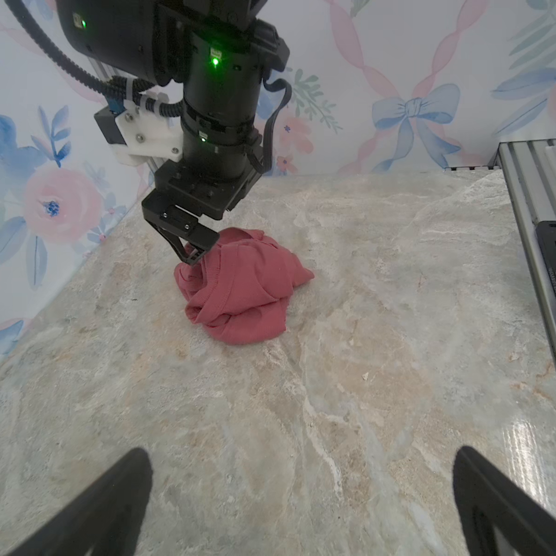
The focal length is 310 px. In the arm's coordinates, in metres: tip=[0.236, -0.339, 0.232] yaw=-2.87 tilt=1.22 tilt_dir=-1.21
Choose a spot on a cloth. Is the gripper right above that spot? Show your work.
Cloth: at (249, 288)
Going straight down, the gripper lands at: (359, 541)
Offset right in the picture ≈ -0.096 m
Offset up in the picture ≈ 0.219 m
Picture right, in the arm's axes = (cos(yaw), sin(yaw)) = (cos(-2.87), sin(-2.87)) = (-0.963, -0.268)
Picture up, in the arm's axes = (-sin(yaw), cos(yaw)) = (0.268, -0.963)
Move = offset right · picture right + offset up · picture up = -0.096 · (-0.963, -0.268) + 0.219 · (0.268, -0.963) = (0.151, -0.185) m
Target = tip + move = (0.236, -0.339) + (0.151, -0.185) = (0.387, -0.524) m
Distance to move = √(0.151² + (-0.185)²) = 0.239 m
Lined up (within 0.02 m)? 0.239 ≥ 0.02, so no
